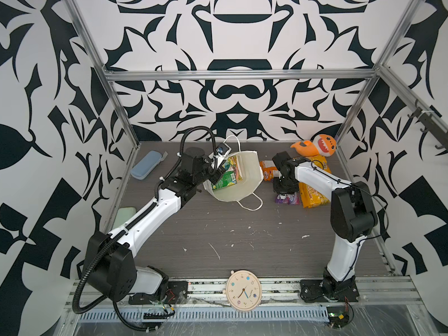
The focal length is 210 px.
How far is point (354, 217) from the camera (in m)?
0.516
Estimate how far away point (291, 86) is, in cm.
102.3
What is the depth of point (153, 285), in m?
0.622
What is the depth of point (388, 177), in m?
0.885
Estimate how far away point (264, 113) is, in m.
1.144
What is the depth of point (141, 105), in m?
1.092
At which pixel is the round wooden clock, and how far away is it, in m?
(240, 284), 0.749 m
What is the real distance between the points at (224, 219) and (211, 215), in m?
0.063
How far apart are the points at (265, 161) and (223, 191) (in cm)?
28.5
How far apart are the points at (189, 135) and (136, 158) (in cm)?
75.3
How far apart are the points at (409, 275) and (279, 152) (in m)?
0.661
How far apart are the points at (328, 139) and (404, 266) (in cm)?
62.5
